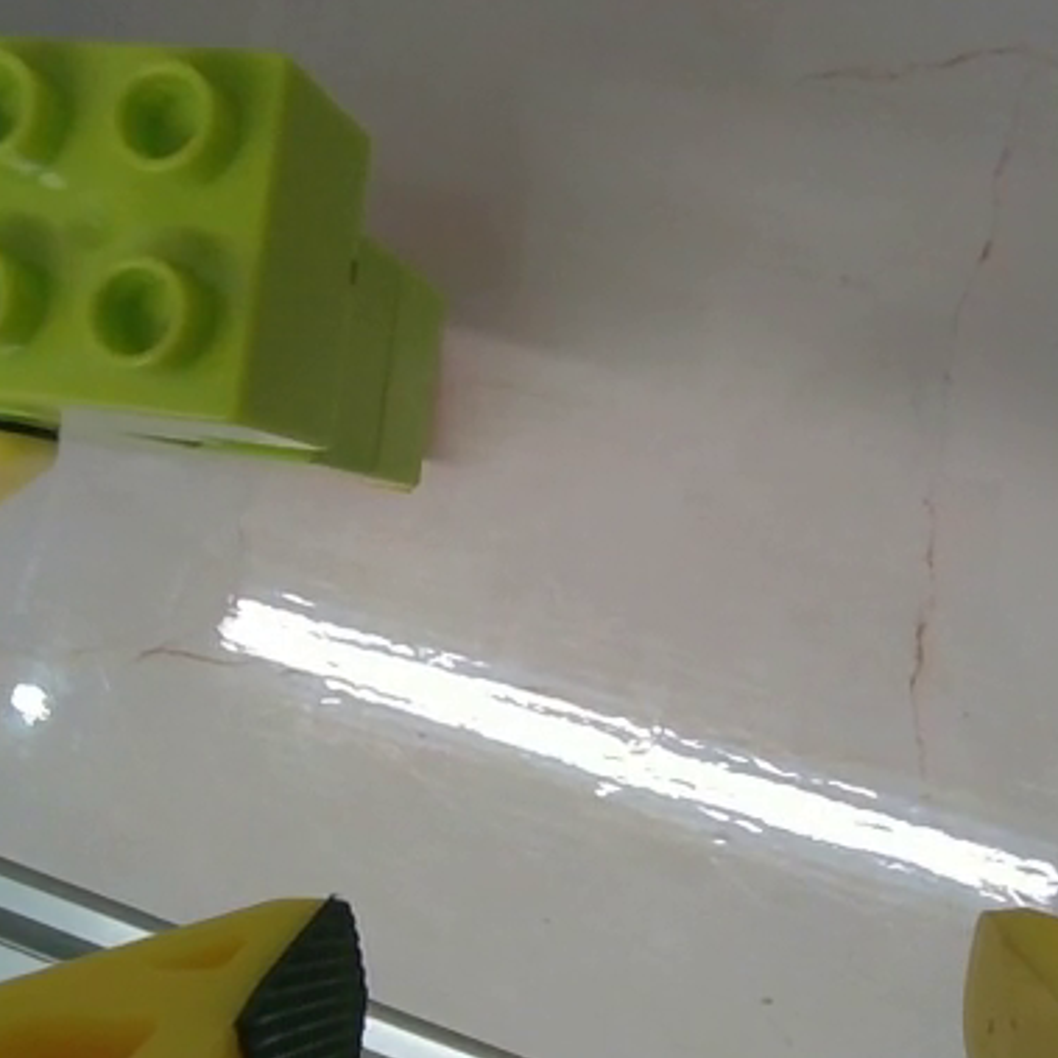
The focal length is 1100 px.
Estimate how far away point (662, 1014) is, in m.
0.24
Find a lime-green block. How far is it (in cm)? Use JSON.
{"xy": [113, 227], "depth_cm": 11.3}
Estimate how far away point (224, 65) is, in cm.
11.0
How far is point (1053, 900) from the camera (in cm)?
21.8
